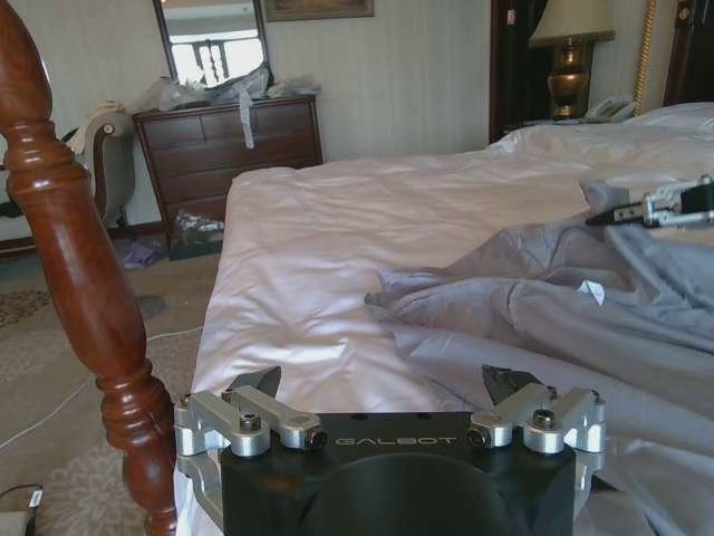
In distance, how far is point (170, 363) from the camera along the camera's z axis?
167.6 cm

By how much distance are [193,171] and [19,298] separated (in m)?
1.25

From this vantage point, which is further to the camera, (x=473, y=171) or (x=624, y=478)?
(x=473, y=171)

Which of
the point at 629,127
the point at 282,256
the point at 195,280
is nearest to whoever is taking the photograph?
the point at 282,256

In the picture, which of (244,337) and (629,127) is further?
(629,127)

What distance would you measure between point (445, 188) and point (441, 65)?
9.302ft

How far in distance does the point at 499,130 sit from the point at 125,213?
10.265 ft

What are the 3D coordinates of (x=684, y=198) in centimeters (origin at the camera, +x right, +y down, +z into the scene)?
(30.1, -7.0, 40.3)

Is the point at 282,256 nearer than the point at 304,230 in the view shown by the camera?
Yes

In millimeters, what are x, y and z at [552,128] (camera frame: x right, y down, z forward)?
(720, -537, 1620)

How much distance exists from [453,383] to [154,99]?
3075mm

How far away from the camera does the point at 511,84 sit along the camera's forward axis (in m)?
3.56

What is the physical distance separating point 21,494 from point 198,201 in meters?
2.16

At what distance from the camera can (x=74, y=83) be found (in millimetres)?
3013

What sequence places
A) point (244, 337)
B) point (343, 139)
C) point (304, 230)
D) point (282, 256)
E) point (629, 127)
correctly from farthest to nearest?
point (343, 139) → point (629, 127) → point (304, 230) → point (282, 256) → point (244, 337)

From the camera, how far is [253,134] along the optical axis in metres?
2.96

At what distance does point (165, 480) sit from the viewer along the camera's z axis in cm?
67.9

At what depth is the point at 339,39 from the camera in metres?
3.33

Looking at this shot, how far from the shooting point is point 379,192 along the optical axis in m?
1.18

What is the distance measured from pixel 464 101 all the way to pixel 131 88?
2599 millimetres

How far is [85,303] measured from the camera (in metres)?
0.58

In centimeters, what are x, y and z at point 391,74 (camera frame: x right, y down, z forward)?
(26.0, -159.9, 351.0)

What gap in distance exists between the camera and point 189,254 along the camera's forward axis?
283.5 cm
